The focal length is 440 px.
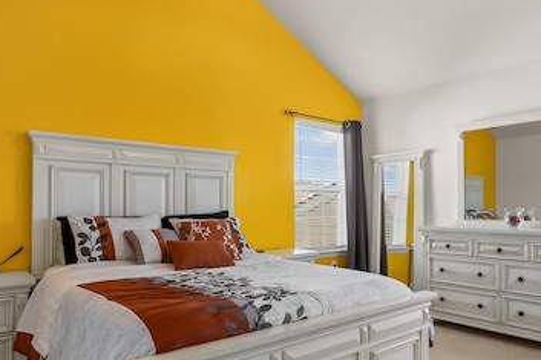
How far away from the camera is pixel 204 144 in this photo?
4.05m

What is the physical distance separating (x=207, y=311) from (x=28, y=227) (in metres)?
2.15

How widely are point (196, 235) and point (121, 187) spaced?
0.75m

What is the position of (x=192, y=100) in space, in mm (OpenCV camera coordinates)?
(-675, -693, 4018)

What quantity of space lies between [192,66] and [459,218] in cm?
289

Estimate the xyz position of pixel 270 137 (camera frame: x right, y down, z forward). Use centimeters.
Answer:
(2, -42, 448)

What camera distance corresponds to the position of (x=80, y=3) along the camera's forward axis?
3.54 metres

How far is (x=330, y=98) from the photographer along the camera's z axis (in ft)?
16.4

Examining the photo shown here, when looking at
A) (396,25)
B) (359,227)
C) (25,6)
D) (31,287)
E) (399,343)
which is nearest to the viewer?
(399,343)

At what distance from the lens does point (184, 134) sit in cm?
394

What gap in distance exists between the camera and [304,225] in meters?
4.68

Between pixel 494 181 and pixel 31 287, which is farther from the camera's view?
pixel 494 181

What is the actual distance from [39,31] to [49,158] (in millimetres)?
925

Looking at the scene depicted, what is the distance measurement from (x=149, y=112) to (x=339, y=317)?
2.61 meters

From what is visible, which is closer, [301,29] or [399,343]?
[399,343]

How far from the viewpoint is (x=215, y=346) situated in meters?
1.48

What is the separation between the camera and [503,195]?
12.5 feet

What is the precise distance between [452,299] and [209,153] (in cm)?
255

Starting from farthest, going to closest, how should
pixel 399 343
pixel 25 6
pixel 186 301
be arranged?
pixel 25 6, pixel 399 343, pixel 186 301

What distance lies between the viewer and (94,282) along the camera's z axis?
7.45 feet

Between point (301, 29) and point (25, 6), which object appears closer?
point (25, 6)

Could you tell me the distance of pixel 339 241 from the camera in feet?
16.2

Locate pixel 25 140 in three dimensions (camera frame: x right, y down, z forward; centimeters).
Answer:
(-169, -26, 323)
